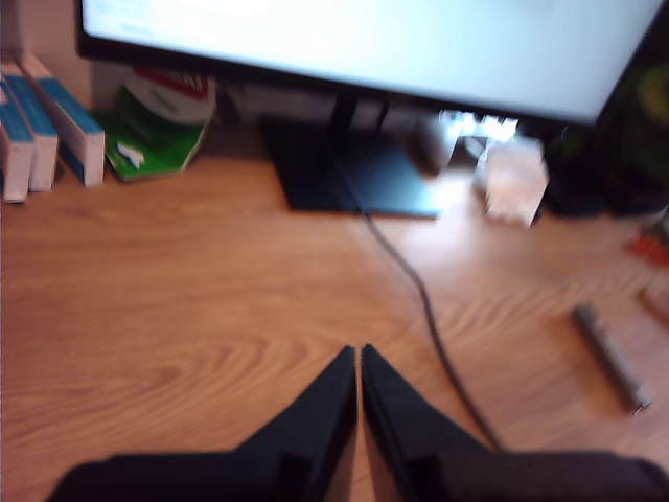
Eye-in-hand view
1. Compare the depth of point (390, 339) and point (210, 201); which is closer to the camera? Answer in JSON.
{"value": "point (390, 339)"}
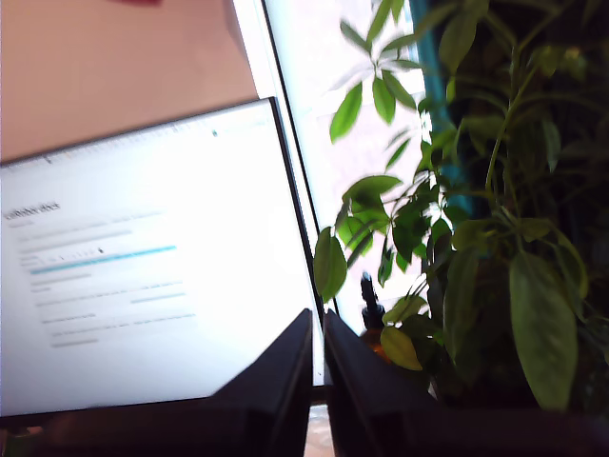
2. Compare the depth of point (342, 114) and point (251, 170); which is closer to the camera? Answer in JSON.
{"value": "point (251, 170)"}
